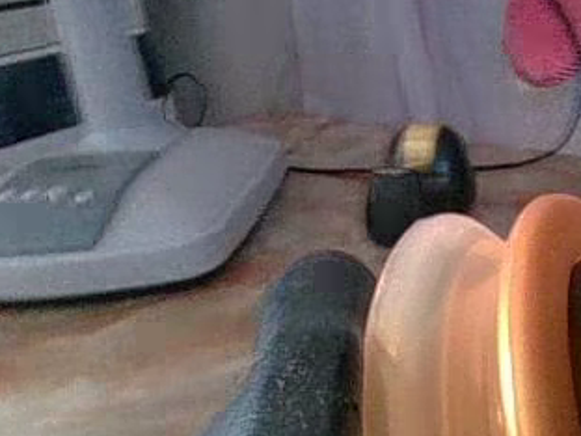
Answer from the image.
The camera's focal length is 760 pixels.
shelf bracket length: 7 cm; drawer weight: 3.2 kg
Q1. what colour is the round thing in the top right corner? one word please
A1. pink

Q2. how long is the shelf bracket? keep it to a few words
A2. 7 cm

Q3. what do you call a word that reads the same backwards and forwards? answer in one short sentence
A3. it's called a palindrome.

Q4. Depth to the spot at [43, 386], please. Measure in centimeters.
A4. approximately 41.3 cm

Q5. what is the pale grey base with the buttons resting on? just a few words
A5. a brownish tabletop

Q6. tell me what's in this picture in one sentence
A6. a blurry close-up of a table with a pale grey device base with buttons on the left, a small black and gold object with a cable behind, a dark rounded gripper finger in front and a shiny orange rounded object on the right.

